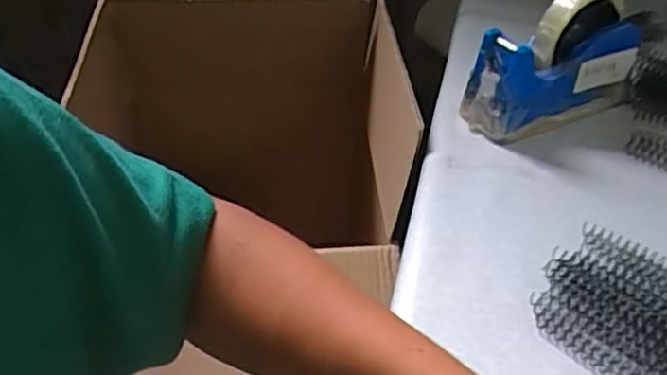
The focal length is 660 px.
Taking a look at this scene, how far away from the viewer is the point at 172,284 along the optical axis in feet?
1.059

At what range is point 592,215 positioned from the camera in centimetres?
50.9

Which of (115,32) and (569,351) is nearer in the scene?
(569,351)

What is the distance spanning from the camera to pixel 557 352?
0.419 metres

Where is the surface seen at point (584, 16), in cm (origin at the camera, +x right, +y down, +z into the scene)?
(21.8, -14.9, 57.4)

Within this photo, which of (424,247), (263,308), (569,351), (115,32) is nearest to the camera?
(263,308)

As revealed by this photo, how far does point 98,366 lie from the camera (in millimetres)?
315

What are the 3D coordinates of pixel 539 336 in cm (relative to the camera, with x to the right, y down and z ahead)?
(13.3, 9.6, 42.6)

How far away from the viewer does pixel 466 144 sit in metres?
0.589

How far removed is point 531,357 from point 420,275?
0.303 ft

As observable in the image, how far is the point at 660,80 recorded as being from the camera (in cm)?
68.7

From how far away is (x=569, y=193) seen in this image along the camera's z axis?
20.84 inches

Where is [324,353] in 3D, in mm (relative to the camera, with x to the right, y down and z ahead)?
(-4, 76, 302)

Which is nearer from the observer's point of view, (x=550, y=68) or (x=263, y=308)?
(x=263, y=308)

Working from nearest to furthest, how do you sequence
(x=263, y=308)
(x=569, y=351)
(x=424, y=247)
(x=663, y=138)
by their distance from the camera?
(x=263, y=308) < (x=569, y=351) < (x=424, y=247) < (x=663, y=138)

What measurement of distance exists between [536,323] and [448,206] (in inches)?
4.76

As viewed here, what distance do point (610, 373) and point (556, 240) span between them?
0.350ft

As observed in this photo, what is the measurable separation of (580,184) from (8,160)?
0.444 meters

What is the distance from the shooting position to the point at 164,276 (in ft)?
1.033

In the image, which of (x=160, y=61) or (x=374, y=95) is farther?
(x=160, y=61)

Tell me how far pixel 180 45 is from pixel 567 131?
458 millimetres

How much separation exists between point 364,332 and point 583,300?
213 millimetres

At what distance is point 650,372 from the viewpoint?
403mm
